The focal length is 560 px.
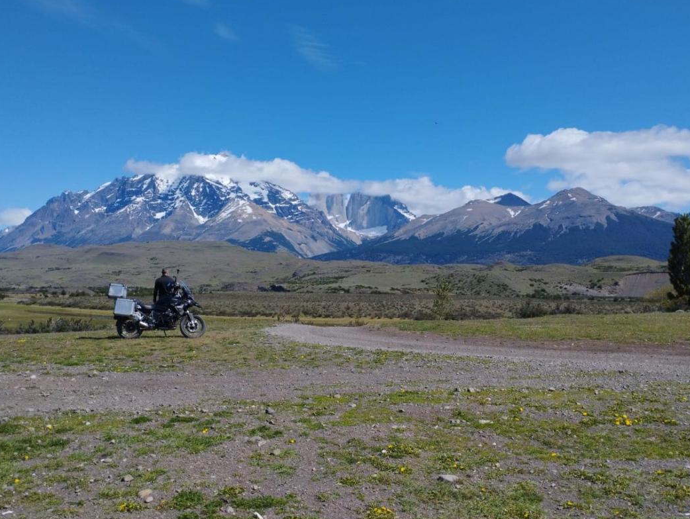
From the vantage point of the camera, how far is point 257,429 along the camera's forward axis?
1025cm

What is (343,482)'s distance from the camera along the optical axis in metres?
7.83

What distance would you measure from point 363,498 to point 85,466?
4267mm

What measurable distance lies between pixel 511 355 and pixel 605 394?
328 inches

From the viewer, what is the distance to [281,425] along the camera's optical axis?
10.5 meters

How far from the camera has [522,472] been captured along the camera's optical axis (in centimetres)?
828

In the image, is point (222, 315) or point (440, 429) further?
point (222, 315)

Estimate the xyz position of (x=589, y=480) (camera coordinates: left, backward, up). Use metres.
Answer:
(-3.51, -8.04, -3.18)

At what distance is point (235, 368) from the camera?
17236mm

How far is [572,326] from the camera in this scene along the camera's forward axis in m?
30.2

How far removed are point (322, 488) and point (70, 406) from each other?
7066mm

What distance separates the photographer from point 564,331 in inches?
1100

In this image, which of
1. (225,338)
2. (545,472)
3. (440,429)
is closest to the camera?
(545,472)

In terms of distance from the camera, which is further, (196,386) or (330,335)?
(330,335)

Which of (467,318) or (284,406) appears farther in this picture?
(467,318)

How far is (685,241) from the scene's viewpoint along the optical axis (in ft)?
168

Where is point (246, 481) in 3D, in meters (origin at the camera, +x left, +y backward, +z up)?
(1.38, -7.85, -3.12)

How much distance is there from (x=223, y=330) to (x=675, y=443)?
22741 mm

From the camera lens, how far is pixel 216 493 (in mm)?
7417

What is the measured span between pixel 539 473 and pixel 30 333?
3087cm

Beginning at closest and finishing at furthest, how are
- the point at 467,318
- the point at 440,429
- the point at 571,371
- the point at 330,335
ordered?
the point at 440,429, the point at 571,371, the point at 330,335, the point at 467,318

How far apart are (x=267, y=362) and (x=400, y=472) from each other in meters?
10.7

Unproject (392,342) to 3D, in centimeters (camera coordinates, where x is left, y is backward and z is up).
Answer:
(-219, -2583, -386)
